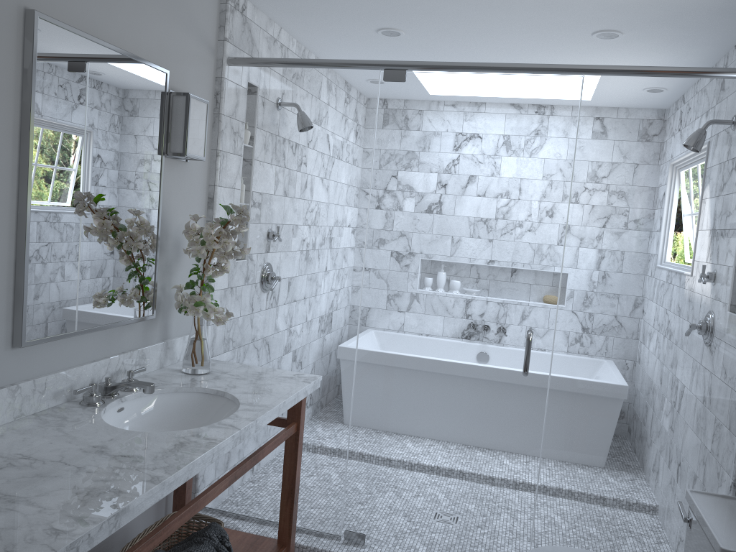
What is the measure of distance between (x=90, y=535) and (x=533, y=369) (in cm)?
546

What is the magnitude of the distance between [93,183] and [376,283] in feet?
16.4

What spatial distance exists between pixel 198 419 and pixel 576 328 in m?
4.93

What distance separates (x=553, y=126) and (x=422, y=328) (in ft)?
9.28

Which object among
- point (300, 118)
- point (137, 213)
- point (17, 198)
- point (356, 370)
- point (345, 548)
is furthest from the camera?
point (300, 118)

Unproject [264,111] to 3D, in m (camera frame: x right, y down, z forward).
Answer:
(-1.08, -1.70, 6.61)

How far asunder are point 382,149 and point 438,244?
4.91ft

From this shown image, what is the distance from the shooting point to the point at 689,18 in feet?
9.04

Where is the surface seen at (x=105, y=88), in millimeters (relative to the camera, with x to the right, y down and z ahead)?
(-879, -629, 2133)

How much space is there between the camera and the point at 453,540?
14.6 ft

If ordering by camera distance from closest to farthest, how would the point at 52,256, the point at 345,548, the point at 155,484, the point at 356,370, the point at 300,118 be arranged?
the point at 155,484 < the point at 52,256 < the point at 345,548 < the point at 356,370 < the point at 300,118

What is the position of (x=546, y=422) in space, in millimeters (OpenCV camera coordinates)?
(1550, 1275, 5530)

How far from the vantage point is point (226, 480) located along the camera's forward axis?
6.69 ft

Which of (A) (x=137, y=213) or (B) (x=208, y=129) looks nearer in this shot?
(A) (x=137, y=213)

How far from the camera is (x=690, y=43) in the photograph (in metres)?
3.09

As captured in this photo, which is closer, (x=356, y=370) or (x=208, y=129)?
(x=208, y=129)

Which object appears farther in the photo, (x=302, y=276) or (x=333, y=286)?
(x=333, y=286)

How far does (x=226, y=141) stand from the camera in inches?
247

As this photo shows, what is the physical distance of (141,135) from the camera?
235 centimetres

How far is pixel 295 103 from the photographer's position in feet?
21.9

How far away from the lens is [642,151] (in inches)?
281

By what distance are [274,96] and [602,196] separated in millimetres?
3700

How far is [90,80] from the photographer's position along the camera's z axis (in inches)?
81.2
